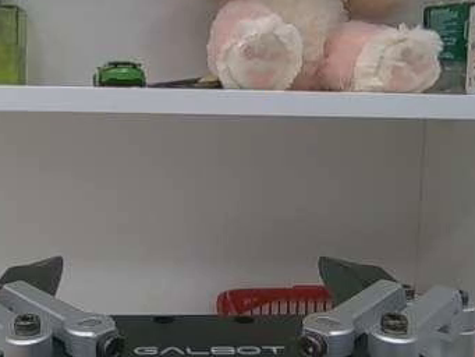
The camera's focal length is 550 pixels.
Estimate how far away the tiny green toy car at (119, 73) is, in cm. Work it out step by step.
Actual span ≈ 4.1 cm
Edges: (95, 73), (144, 73)
Span in pixels = 144 - 95 = 49 px
Depth = focal length × actual span / span in pixels = 550 × 4.1 / 49 = 46.0 cm
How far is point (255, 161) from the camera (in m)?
0.640
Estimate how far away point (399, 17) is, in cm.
54.4
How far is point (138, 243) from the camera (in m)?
0.641
